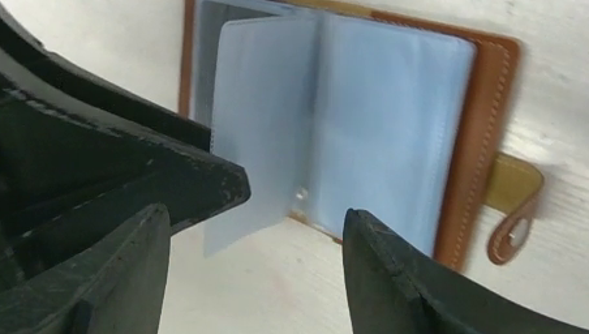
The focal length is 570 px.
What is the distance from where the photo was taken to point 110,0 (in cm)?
31.2

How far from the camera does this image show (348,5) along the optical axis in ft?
0.76

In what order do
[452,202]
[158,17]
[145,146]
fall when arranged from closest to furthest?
[145,146] → [452,202] → [158,17]

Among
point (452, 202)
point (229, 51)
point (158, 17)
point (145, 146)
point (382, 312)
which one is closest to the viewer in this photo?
point (382, 312)

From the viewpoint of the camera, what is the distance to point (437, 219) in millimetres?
231

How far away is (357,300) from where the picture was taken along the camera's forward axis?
12.7 cm

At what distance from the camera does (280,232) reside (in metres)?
0.29

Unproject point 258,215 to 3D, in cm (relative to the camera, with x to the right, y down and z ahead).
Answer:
(-1.6, 2.2, 25.5)

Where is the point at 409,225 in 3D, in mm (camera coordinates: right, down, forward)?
(47, 24, 236)

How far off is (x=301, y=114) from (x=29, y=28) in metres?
0.22

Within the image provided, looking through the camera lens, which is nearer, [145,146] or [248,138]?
[145,146]

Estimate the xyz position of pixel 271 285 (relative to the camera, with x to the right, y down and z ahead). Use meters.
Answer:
(-0.012, 0.062, 0.300)

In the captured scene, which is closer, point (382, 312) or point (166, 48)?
point (382, 312)

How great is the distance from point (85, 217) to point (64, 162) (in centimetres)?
1.9

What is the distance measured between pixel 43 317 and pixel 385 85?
0.583 ft

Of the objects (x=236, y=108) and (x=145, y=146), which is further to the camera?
(x=236, y=108)

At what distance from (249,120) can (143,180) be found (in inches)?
2.38

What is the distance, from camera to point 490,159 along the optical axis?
0.705 feet

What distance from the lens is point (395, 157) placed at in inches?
9.29

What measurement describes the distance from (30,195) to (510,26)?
0.17 metres

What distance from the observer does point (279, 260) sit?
0.958 ft

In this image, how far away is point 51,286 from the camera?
88mm
